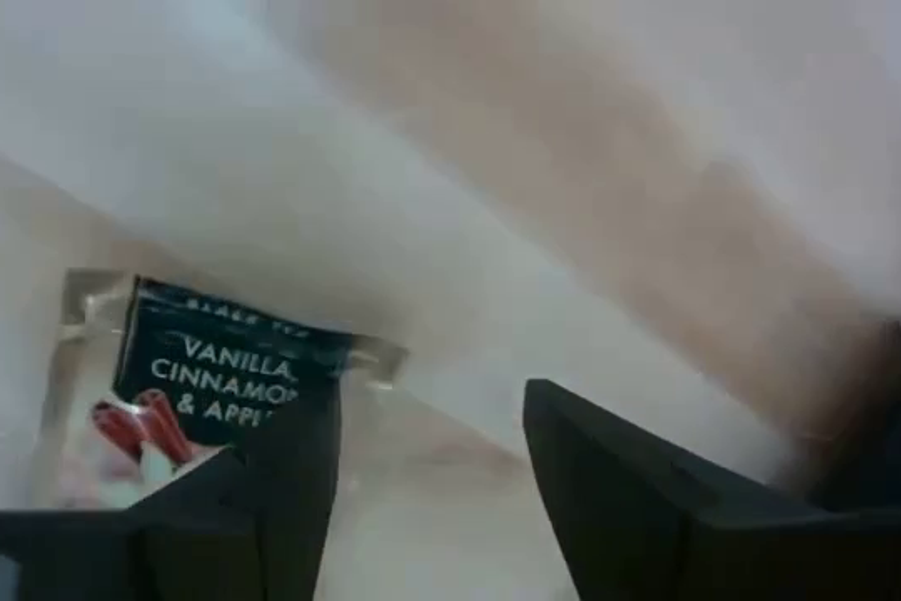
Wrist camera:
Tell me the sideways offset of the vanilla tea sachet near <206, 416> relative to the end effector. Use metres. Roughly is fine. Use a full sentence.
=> The left/right gap between the gripper fingers and the vanilla tea sachet near <206, 416> measures 0.05 m left.
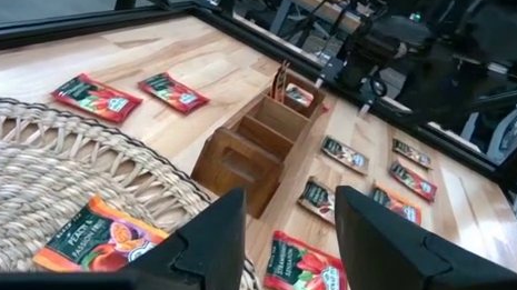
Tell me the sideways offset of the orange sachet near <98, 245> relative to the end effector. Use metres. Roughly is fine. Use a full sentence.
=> The left/right gap between the gripper fingers and the orange sachet near <98, 245> measures 0.12 m left.
